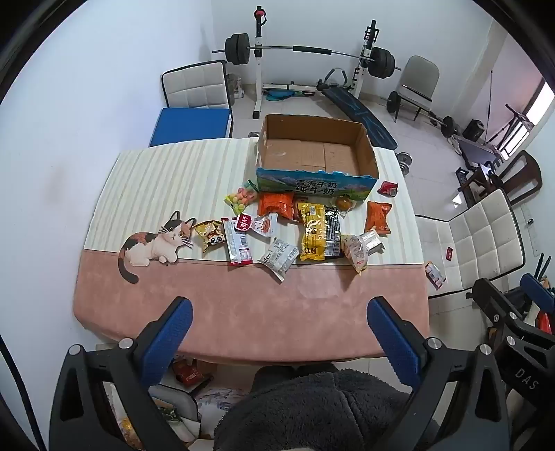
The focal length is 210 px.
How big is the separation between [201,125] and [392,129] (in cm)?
184.1

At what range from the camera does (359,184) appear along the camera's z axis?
0.560 m

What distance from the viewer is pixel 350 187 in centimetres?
57.9

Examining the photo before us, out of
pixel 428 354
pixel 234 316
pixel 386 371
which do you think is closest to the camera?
pixel 428 354

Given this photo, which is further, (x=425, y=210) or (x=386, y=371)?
(x=425, y=210)

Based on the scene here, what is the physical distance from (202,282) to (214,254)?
8.5cm

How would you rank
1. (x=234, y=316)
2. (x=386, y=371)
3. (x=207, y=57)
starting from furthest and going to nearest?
(x=207, y=57) → (x=386, y=371) → (x=234, y=316)

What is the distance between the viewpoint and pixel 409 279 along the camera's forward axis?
54.1 cm

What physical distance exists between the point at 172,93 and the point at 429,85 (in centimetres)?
232.1

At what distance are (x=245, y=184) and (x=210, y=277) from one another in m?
0.297

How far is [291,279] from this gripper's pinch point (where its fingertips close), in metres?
0.417

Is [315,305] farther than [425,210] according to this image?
No

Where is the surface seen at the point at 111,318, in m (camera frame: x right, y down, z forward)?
(-0.513, 0.260, 0.459)

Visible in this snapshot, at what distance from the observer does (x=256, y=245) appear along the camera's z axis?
1.885 ft

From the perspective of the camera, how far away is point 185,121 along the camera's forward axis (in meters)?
1.005

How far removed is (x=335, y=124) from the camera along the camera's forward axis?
2.016ft

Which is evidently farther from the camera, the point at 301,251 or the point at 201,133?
the point at 201,133

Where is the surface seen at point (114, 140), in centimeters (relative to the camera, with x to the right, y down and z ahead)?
(-70.5, -39.9, 63.7)

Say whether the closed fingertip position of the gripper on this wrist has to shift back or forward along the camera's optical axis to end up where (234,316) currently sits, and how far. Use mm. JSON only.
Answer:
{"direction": "forward", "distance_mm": 364}

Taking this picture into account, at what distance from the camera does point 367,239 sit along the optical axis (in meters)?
0.556

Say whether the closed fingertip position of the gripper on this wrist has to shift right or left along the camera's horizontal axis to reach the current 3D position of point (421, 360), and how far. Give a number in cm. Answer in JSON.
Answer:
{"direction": "right", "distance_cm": 6.1}

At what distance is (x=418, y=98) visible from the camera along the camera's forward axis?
4.923ft

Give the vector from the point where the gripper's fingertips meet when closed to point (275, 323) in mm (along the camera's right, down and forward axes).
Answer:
(-9, 187, 362)

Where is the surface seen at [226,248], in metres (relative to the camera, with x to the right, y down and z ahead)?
(-0.144, 0.040, 0.564)

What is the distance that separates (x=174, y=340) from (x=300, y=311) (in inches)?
17.60

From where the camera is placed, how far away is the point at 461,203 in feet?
4.873

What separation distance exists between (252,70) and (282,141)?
168.2 centimetres
